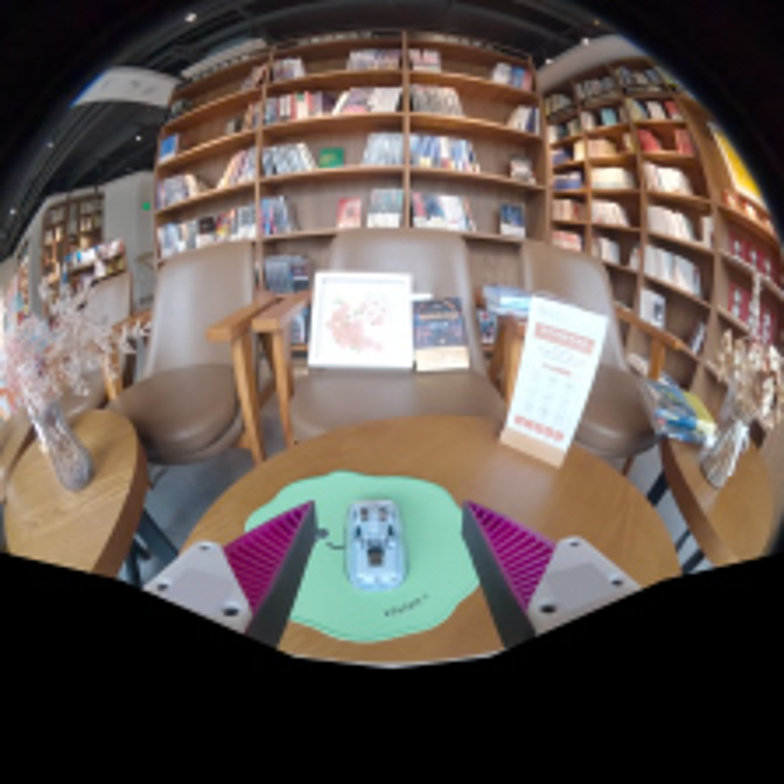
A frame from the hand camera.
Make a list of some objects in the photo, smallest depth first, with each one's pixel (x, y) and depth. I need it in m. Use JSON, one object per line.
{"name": "green placemat", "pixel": [442, 579], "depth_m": 0.253}
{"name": "light blue toy car", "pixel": [376, 540], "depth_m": 0.271}
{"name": "white sign with stand", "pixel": [565, 341], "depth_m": 0.337}
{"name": "round wooden side table", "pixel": [463, 456], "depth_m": 0.413}
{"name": "brown leather armchair", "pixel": [614, 425], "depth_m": 0.631}
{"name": "brown leather armchair", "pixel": [194, 400], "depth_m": 0.712}
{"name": "brown leather armchair", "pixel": [323, 400], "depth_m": 0.719}
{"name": "dark blue book", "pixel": [439, 327], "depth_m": 0.887}
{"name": "white framed picture", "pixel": [358, 320], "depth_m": 0.888}
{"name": "green book", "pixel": [330, 155], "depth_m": 1.479}

